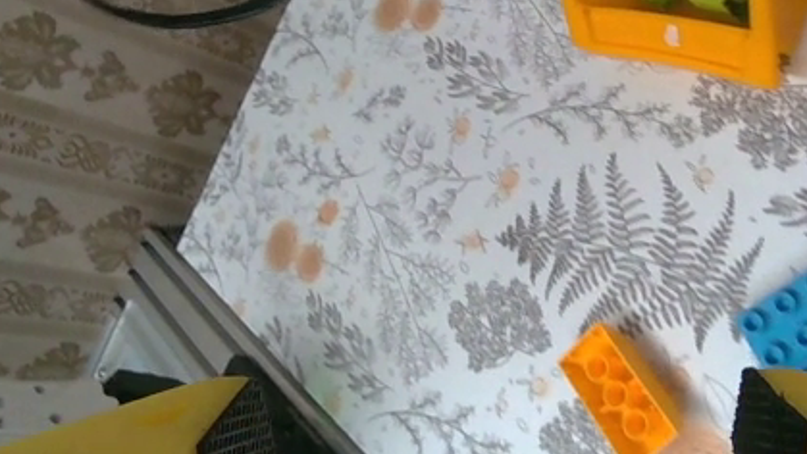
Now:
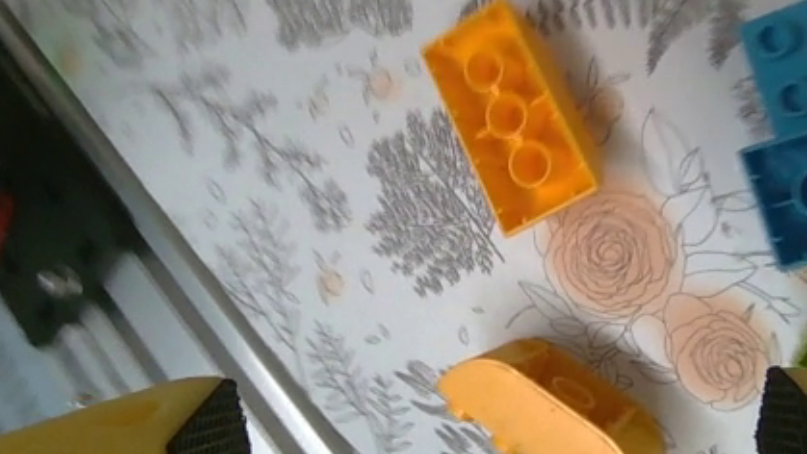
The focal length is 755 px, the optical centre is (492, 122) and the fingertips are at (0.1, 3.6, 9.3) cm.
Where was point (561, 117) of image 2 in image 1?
[647, 390]
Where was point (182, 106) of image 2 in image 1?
[412, 422]
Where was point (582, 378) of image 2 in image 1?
out of view
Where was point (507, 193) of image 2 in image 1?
[625, 446]
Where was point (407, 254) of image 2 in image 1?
out of view
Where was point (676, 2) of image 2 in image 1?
[705, 305]
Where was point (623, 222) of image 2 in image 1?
out of view
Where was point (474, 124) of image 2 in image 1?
[598, 403]
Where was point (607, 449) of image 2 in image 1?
out of view
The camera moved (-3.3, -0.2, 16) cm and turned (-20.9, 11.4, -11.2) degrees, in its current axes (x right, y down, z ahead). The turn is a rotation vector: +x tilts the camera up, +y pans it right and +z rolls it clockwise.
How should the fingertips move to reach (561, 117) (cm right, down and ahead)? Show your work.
Same point in image 1: (647, 390)
Lens distortion: small
Without the rotation = (647, 390) rotated by (20.9, -11.4, 11.2) degrees = (465, 112)
Parallax in x = 465 - 561 = -96 px
Pixels from centre = 465 - 492 = -27 px
Depth = (focal length × move right - pixels from centre × move ahead) / parallax = (755 × (-3.3) - (-27) × 16) / (-96) = (-2491.5 - (-432)) / (-96) = -2059.5 / (-96) = 21.5 cm
Right of the camera = (x - centre x) × depth / focal length = (561 - 492) × 21.5 / 755 = 2.0 cm
Down from the camera = (y - centre y) × depth / focal length = (117 - 122) × 21.5 / 755 = -0.1 cm
From the fingertips = (right, down, depth) - fingertips = (2.0, -0.1, 21.5) - (0.1, 3.6, 9.3) = (1.9, -3.7, 12.2) cm
Would the fingertips close on that exact spot? no
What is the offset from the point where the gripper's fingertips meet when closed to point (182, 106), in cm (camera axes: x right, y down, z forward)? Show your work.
Same point in image 1: (412, 422)
Lens distortion: small
Without the rotation = (412, 422) rotated by (20.9, -11.4, 11.2) degrees = (235, 105)
Parallax in x = 235 - 182 = 53 px
Pixels from centre = 235 - 492 = -257 px
Depth = (focal length × move right - pixels from centre × move ahead) / parallax = (755 × (-3.3) - (-257) × 16) / 53 = (-2491.5 - (-4112)) / 53 = 1620.5 / 53 = 30.6 cm
Right of the camera = (x - centre x) × depth / focal length = (182 - 492) × 30.6 / 755 = -12.6 cm
Down from the camera = (y - centre y) × depth / focal length = (106 - 122) × 30.6 / 755 = -0.6 cm
From the fingertips = (right, down, depth) - fingertips = (-12.6, -0.6, 30.6) - (0.1, 3.6, 9.3) = (-12.7, -4.2, 21.3) cm
Would the fingertips close on that exact spot? no
